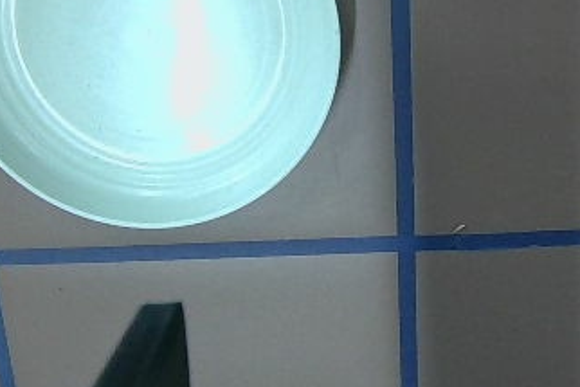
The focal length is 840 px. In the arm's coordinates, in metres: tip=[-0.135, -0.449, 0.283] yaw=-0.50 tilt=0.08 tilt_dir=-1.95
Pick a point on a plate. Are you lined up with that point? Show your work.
Plate: at (137, 26)
Going straight down, the gripper lands at: (406, 28)
Gap right in the picture ≈ -0.137 m
Gap up in the picture ≈ 0.005 m
Picture right, in the arm's axes = (cos(yaw), sin(yaw)) = (cos(-0.50), sin(-0.50)) = (0.878, -0.479)
Picture up, in the arm's axes = (-sin(yaw), cos(yaw)) = (0.479, 0.878)
Move = gap right × picture right + gap up × picture up = -0.137 × (0.878, -0.479) + 0.005 × (0.479, 0.878) = (-0.118, 0.070) m
Goal = tip + move = (-0.135, -0.449) + (-0.118, 0.070) = (-0.253, -0.379) m
Distance to move = √((-0.118)² + 0.070²) = 0.137 m
Lined up (within 0.02 m)? 0.137 ≥ 0.02, so no
